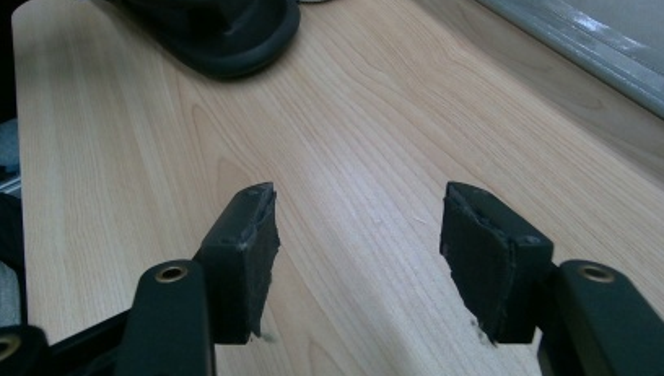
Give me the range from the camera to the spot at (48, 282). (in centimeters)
Roughly 19.6 centimeters from the viewpoint.
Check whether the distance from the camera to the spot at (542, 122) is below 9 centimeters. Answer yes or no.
No.
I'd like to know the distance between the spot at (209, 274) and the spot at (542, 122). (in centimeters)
I'd say 22.2 centimeters.
